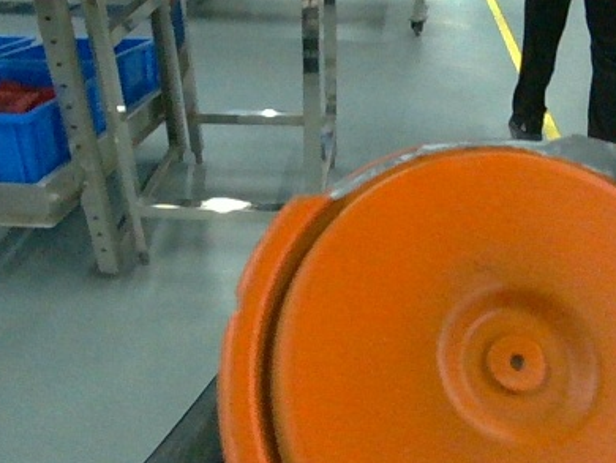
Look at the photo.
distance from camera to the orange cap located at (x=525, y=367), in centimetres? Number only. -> 7.4
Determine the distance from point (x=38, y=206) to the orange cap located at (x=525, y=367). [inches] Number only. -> 57.8
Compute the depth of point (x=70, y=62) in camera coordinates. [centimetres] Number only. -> 135.2
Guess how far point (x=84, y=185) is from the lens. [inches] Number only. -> 60.0
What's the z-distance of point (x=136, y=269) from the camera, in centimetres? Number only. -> 174.3
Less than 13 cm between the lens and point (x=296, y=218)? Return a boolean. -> true
